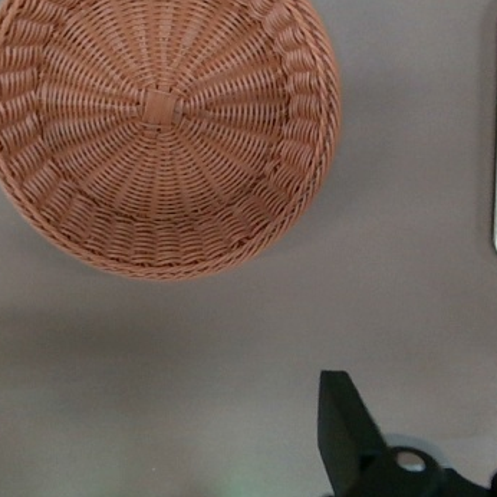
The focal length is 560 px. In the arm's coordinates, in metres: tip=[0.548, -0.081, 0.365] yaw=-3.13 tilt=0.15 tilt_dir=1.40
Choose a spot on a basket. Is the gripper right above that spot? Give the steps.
Basket: pixel (158, 114)
Spot straight below the gripper: (194, 138)
Offset right in the image ≈ -0.031 m
Offset up in the image ≈ 0.022 m
Image right, in the arm's axes = (cos(yaw), sin(yaw)) = (cos(-3.13), sin(-3.13)) = (-1.000, -0.012)
Image up, in the arm's axes = (-sin(yaw), cos(yaw)) = (0.012, -1.000)
Move = offset right · image right + offset up · image up = -0.031 · (-1.000, -0.012) + 0.022 · (0.012, -1.000) = (0.031, -0.022) m
Target = tip + move = (0.548, -0.081) + (0.031, -0.022) = (0.579, -0.103) m
Length of the move = √(0.031² + (-0.022)²) = 0.038 m
Lined up (within 0.02 m)? 0.038 ≥ 0.02, so no
